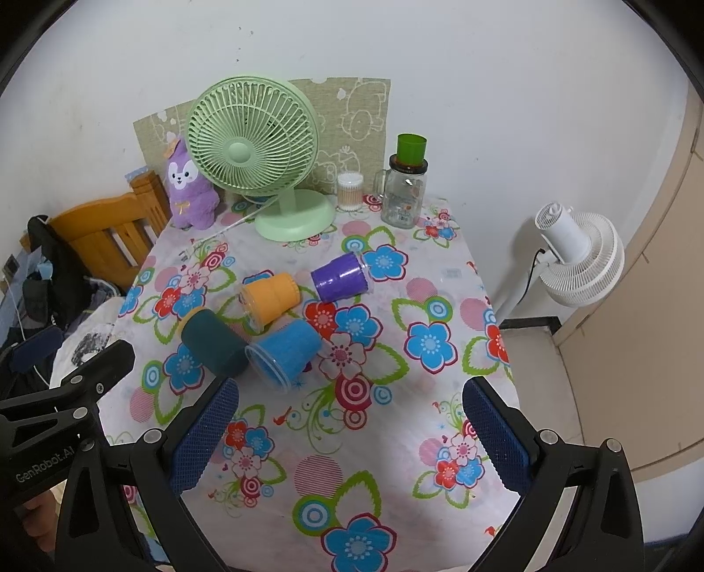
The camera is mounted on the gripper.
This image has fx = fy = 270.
Is the width of the purple cup at (341, 279) over 4 cm?
yes

In the camera view, which way is the purple cup at (341, 279) from the dark teal cup at (216, 343): left or right?
right

Is the orange cup at (271, 301) more than 3 cm wide from edge to edge?
yes

